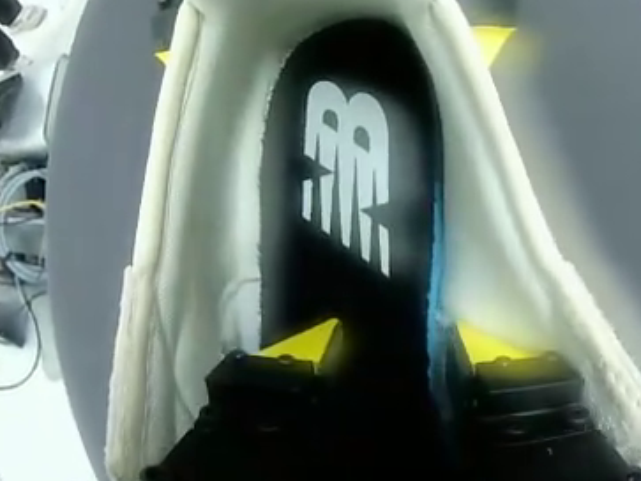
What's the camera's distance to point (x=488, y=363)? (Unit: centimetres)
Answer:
That's 8.1 centimetres.
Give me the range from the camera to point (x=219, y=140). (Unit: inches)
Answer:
About 4.0 inches from the camera.
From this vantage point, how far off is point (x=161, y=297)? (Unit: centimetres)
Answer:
It's roughly 8.8 centimetres from the lens.
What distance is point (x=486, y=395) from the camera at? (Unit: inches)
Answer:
Looks like 2.8 inches.
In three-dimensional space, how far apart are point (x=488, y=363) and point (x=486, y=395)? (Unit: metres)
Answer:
I'd say 0.012 metres.
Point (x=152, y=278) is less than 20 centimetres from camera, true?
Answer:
yes
